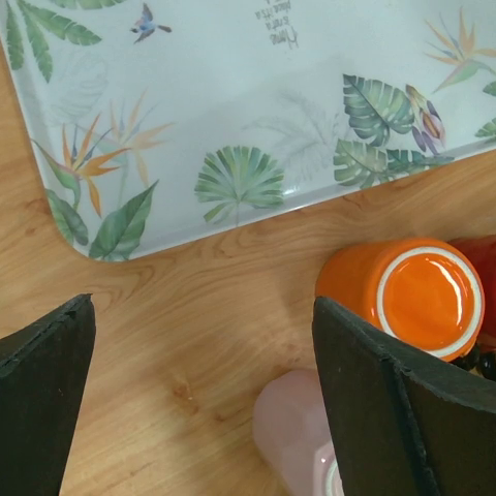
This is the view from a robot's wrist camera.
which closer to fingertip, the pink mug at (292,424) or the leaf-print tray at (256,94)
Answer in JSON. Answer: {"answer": "pink mug"}
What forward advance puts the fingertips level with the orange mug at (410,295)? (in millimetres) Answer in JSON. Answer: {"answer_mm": 75}
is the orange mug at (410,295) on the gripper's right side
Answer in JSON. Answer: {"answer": true}
